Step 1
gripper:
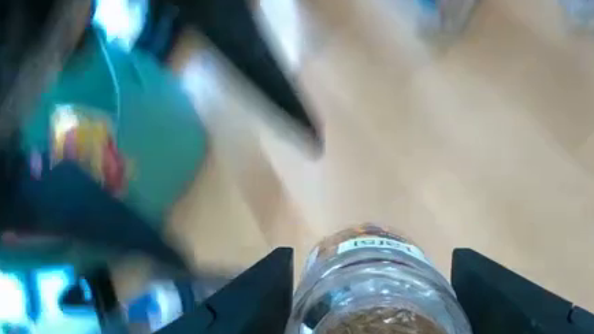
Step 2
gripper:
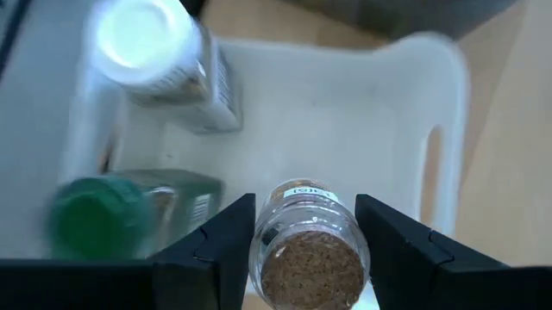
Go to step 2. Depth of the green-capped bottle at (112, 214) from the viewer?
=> 10.9 cm
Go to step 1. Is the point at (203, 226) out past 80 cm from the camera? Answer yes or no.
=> No
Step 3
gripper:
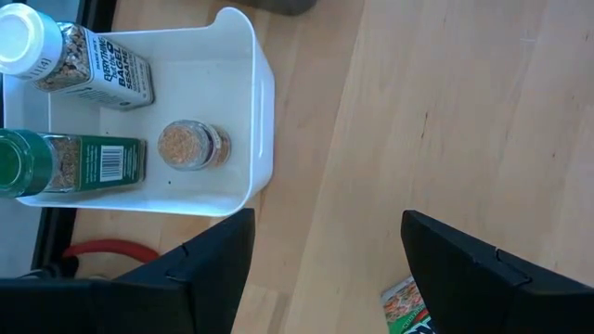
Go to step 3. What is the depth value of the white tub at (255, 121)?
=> 20.1 cm
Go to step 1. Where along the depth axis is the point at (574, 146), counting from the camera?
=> 27.4 cm
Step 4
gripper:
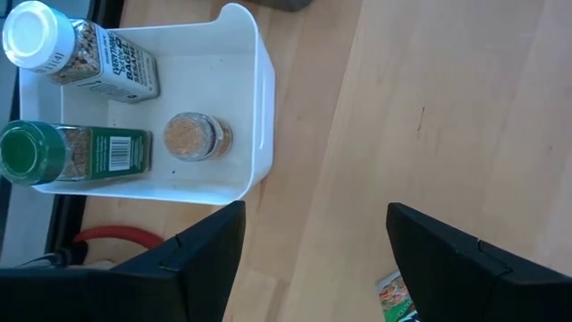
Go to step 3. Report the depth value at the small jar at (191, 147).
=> 22.1 cm
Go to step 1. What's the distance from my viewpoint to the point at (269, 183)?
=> 44.2 cm
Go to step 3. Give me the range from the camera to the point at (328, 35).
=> 26.6 cm
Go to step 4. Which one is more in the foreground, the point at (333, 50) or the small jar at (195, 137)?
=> The small jar at (195, 137)
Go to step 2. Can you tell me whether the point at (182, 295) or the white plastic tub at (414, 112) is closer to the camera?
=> The point at (182, 295)
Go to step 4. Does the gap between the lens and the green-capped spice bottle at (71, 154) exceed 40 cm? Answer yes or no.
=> No
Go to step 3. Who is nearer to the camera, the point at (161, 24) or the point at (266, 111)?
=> The point at (266, 111)
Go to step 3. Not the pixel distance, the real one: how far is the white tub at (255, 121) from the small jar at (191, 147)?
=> 5.6 cm
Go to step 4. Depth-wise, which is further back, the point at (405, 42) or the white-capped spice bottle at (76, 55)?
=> The point at (405, 42)
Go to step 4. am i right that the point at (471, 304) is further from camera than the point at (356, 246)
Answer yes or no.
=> No
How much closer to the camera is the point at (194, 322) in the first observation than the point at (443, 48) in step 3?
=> 18.4 cm
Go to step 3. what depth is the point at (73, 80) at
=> 21.1 cm
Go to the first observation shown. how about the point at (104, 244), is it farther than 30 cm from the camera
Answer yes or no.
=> No
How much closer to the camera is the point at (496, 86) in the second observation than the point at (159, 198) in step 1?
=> 29.5 cm
